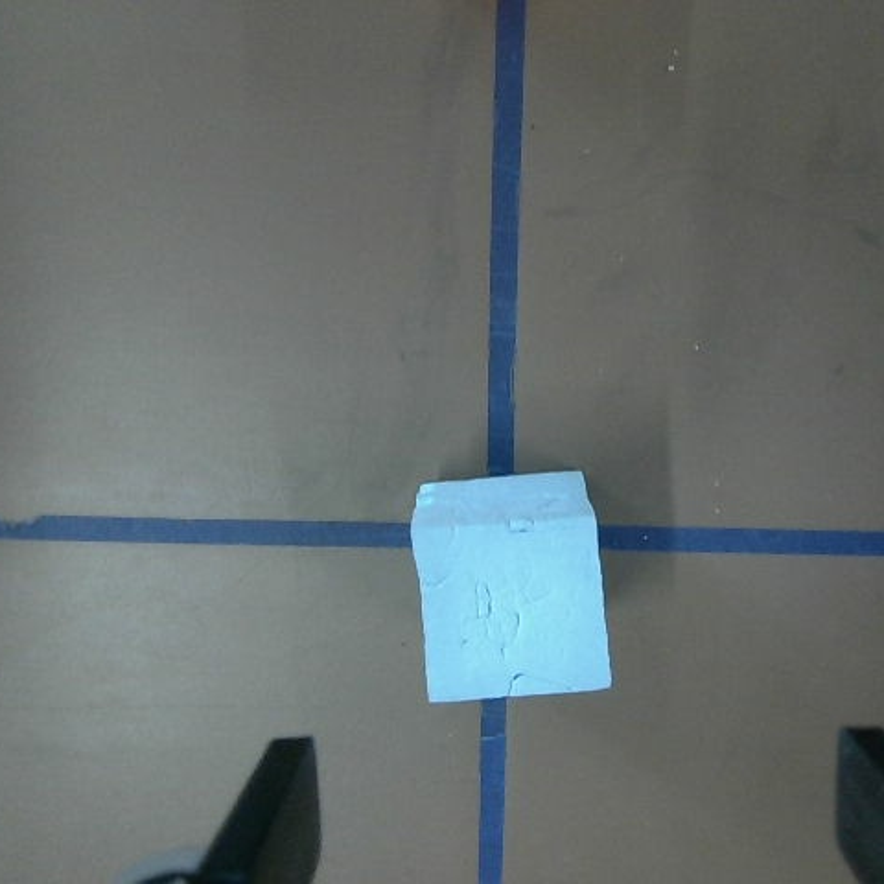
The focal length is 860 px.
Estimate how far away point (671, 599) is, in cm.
33.0
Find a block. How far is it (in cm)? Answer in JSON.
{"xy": [507, 547], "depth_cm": 26.4}
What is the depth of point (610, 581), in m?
0.328
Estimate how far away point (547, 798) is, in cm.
34.6
